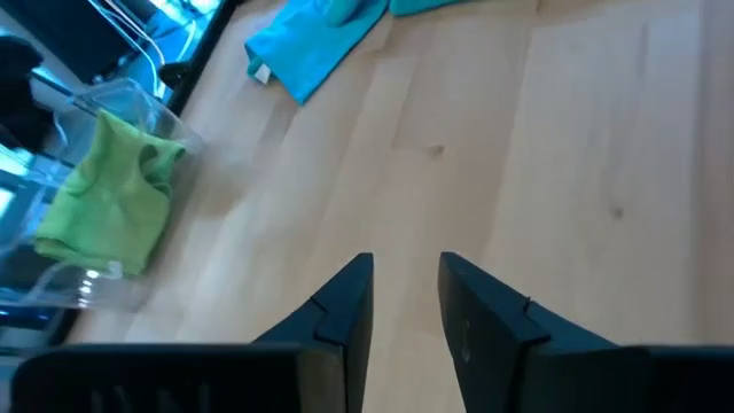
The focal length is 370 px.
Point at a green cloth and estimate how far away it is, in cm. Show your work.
Pixel: (106, 218)
Edges: (83, 266), (145, 133)
Span in pixels = sqrt((145 - 83)^2 + (266 - 133)^2) = 147 px
Actual span: about 15.9 cm
Distance = focal length * actual span / span in pixels = 370 * 15.9 / 147 = 40.0 cm
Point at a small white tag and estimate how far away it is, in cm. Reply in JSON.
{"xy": [264, 70], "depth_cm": 45.4}
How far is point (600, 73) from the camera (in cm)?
23.0
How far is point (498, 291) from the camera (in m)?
0.078
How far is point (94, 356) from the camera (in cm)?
3.5
